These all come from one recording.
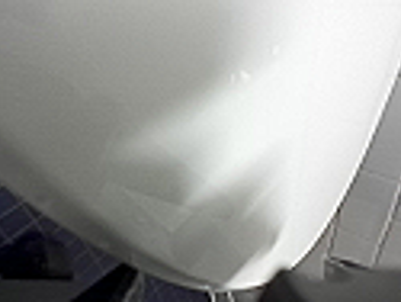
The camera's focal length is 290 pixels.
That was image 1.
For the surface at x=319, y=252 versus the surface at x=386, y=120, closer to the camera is the surface at x=386, y=120.
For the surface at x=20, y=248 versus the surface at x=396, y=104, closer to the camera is the surface at x=396, y=104.
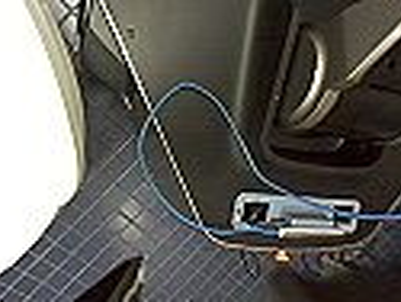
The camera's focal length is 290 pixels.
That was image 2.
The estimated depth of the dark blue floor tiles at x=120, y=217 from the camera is 71.1 cm.
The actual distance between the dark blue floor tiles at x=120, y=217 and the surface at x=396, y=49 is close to 63.7 cm.
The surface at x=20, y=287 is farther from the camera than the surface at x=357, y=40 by 39.1 cm.
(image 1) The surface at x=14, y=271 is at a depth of 48.4 cm.
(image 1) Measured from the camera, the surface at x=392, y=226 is 46.5 cm away.
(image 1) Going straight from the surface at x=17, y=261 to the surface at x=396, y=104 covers 64.1 cm.
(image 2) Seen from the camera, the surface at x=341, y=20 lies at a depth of 29.6 cm.
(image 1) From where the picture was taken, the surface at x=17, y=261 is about 49.3 cm away.
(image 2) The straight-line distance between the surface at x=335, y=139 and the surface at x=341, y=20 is 23.7 cm.
